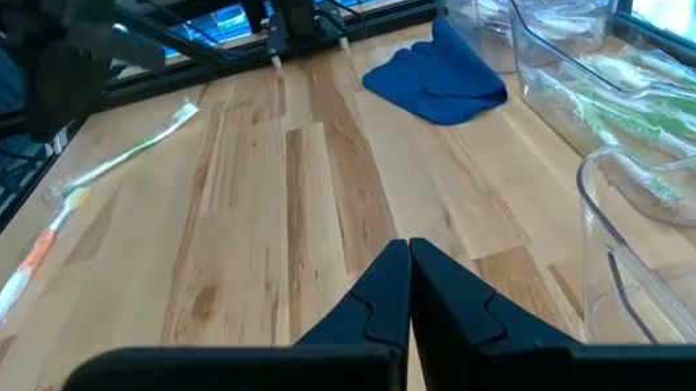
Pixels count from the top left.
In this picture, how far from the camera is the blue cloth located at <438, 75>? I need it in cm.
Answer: 50.0 cm.
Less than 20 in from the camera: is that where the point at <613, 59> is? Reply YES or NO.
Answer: YES
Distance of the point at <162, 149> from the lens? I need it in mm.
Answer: 534 mm from the camera.
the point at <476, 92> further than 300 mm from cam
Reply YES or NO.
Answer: YES
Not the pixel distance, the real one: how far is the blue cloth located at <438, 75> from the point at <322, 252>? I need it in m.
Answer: They're about 0.278 m apart.
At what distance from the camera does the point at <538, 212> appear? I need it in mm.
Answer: Approximately 311 mm.
